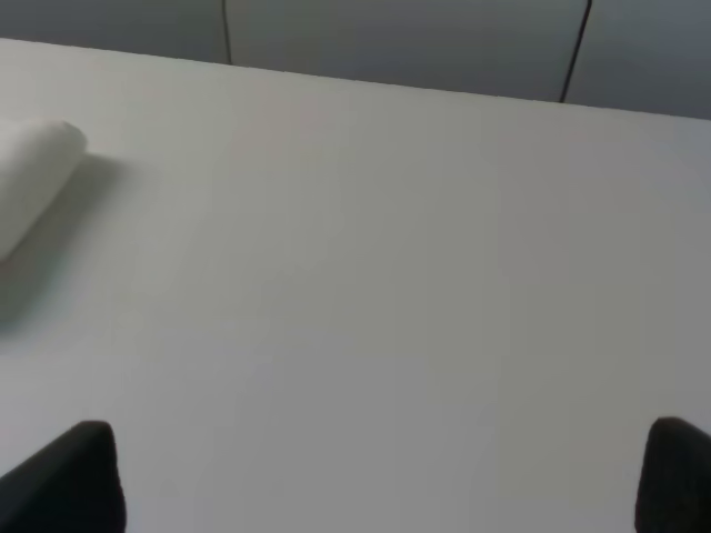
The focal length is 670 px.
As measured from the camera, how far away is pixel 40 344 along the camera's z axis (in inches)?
16.98

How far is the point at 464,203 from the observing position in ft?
1.757

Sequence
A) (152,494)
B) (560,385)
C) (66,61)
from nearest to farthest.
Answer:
(152,494)
(560,385)
(66,61)

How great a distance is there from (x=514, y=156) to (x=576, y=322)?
0.174 meters

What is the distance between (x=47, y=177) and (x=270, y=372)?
0.228m

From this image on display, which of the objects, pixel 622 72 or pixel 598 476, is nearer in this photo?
pixel 598 476

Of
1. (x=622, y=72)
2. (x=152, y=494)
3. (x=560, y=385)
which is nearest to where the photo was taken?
(x=152, y=494)

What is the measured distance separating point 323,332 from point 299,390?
1.82 inches

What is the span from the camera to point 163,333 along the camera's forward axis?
1.445 ft

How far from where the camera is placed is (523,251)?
0.505 m

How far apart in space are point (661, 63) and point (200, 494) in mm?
649

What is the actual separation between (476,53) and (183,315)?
1.547ft

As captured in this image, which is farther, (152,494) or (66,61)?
(66,61)

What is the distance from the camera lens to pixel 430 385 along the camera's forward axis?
42.7cm

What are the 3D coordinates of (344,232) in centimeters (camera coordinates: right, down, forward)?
(-1.0, -2.7, 50.8)

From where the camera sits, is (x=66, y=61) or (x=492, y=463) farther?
(x=66, y=61)

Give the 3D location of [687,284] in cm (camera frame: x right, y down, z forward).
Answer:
(23.8, 1.2, 49.3)

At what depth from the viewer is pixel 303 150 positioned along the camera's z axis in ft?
1.857

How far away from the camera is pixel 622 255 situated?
508mm

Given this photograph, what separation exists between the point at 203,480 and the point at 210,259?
6.44 inches

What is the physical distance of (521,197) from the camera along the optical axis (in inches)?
21.40

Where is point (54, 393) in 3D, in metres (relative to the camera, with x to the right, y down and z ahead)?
(-0.182, 0.075, 0.410)

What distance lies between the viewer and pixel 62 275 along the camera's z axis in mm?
468
